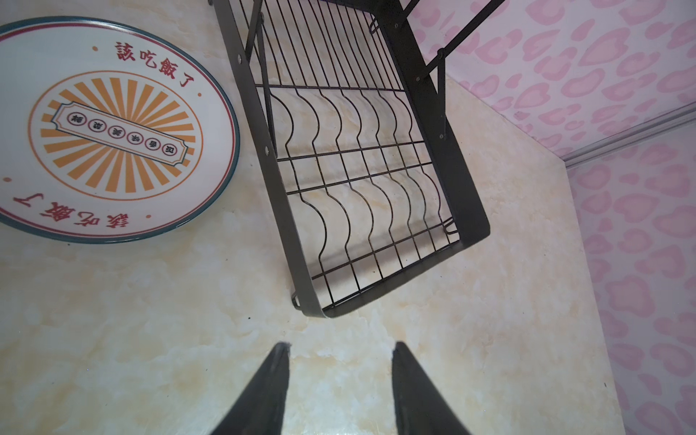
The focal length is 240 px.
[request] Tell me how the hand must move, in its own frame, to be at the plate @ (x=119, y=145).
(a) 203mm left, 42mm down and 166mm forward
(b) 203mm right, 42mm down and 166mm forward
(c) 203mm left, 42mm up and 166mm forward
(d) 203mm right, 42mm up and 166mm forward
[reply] (c)
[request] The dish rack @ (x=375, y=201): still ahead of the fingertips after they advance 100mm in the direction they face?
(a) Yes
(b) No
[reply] (a)
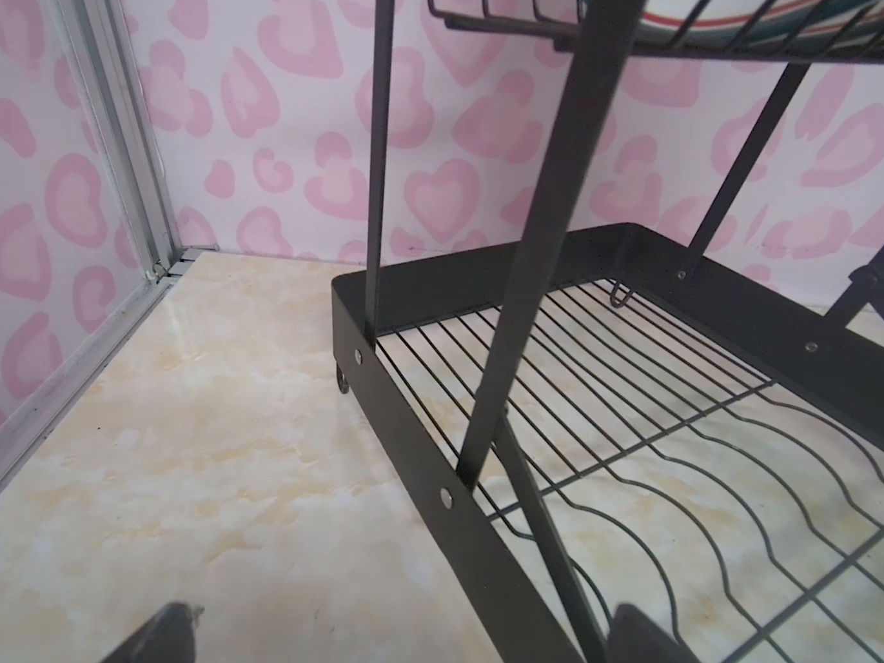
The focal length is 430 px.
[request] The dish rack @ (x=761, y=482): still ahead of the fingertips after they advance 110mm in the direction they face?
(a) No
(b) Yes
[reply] (b)
